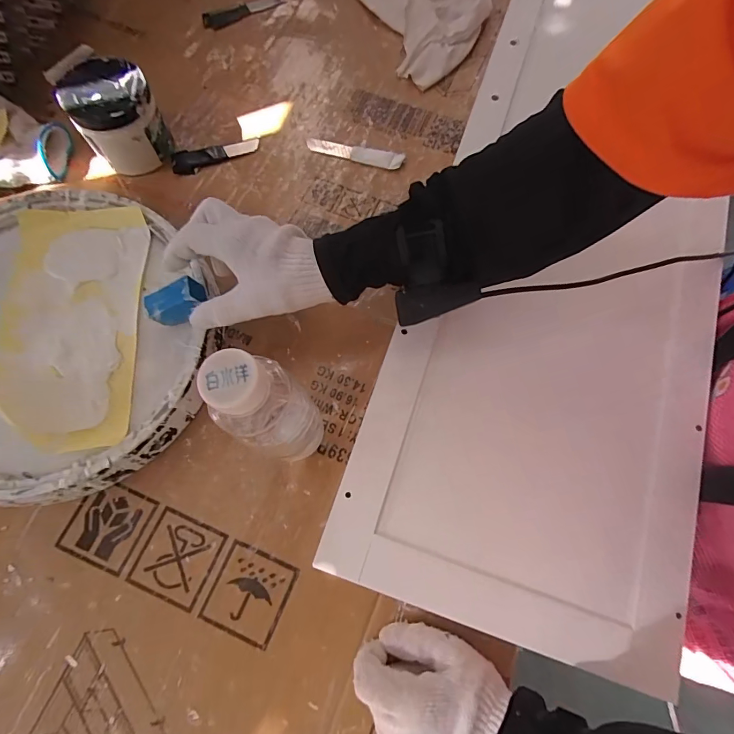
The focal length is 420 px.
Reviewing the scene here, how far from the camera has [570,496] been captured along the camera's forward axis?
0.370 metres

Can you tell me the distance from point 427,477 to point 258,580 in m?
0.167

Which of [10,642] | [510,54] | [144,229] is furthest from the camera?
[510,54]

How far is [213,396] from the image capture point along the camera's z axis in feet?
0.676

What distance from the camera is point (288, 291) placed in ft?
1.084

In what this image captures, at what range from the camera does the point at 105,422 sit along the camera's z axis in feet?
1.169

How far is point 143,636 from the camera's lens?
33.2 cm

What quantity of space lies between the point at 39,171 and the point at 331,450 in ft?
1.467

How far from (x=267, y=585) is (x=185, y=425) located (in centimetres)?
15.7

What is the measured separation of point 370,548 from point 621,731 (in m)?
0.187

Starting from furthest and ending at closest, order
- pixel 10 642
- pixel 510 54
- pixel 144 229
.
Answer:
pixel 510 54 → pixel 144 229 → pixel 10 642

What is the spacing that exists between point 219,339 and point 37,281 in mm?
184

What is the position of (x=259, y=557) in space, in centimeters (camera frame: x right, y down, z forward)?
(-9.1, 16.1, 35.2)

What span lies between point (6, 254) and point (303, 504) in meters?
0.423

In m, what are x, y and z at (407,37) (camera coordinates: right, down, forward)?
(0.051, -0.413, 0.521)

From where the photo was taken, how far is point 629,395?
39.1cm

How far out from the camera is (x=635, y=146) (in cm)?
23.8

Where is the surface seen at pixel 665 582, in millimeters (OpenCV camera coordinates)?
(245, 177, 342)

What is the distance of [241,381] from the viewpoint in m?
0.208

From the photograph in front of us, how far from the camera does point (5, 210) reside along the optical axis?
0.419 meters

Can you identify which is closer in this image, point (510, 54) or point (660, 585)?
point (660, 585)

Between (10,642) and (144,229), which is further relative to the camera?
(144,229)
